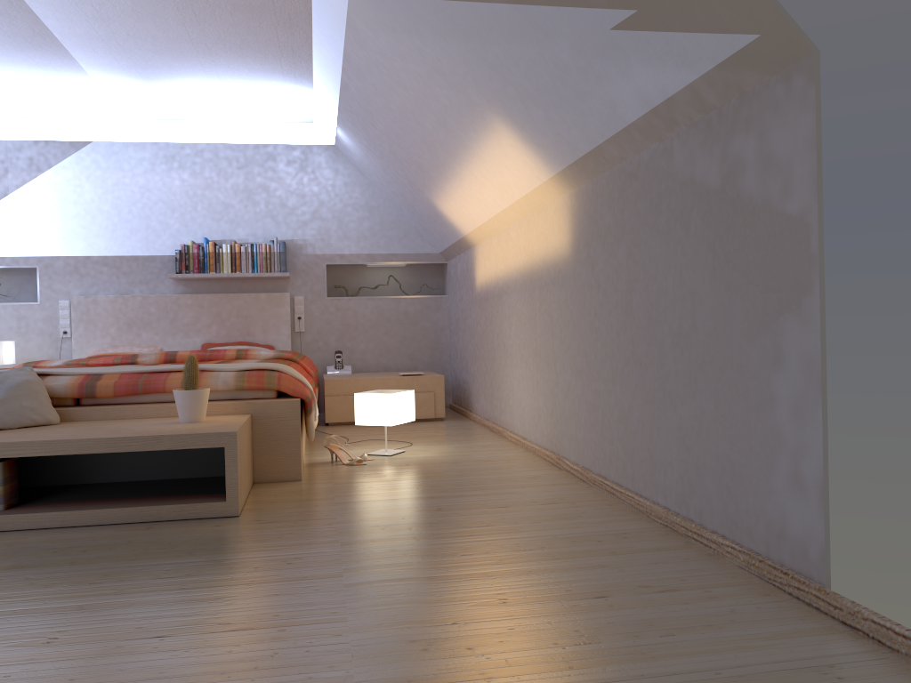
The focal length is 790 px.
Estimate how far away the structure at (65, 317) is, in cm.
613.8
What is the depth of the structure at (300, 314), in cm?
644.7
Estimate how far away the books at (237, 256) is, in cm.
625.4
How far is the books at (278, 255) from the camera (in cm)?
631.0
